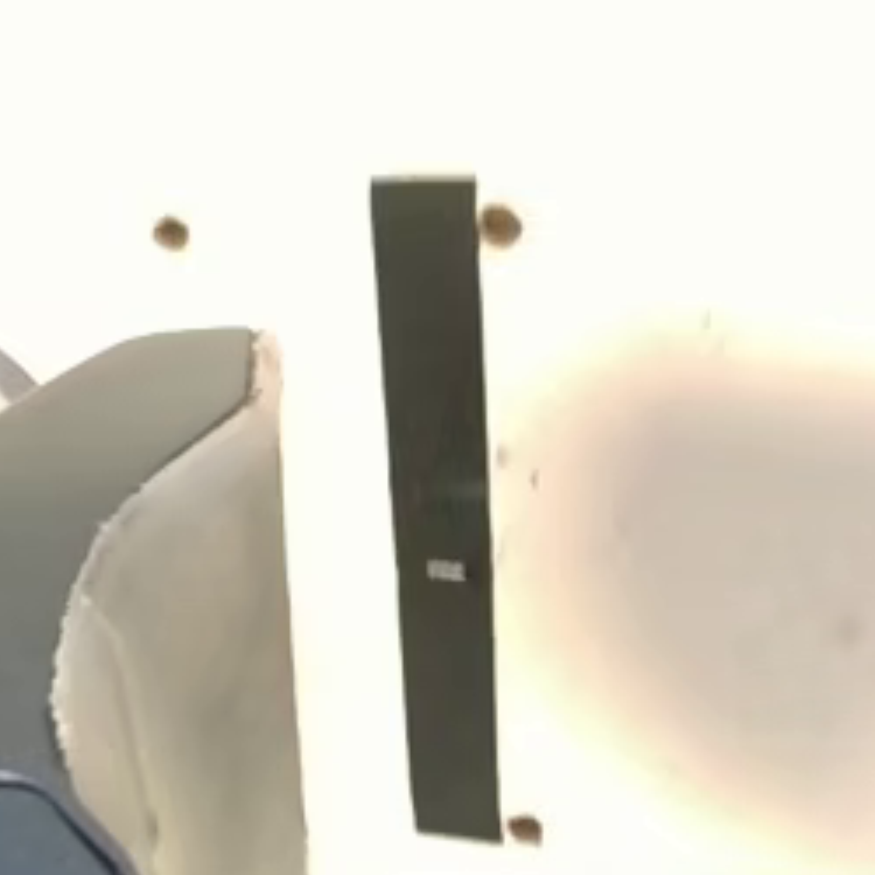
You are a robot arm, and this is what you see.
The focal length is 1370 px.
How far does the camera sit from the thin black strip (millimeters)? Return JSON.
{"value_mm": 277}
How wide is the thin black strip where the fingers would close on it (millimeters)? Return JSON.
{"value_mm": 19}
